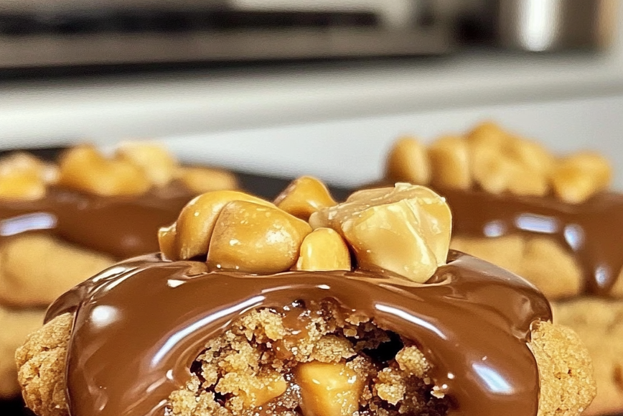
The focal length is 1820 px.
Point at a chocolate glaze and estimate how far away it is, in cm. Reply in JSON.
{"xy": [202, 304], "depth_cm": 23.1}
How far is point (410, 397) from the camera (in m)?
0.239
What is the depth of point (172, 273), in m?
0.236
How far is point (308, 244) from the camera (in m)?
0.235
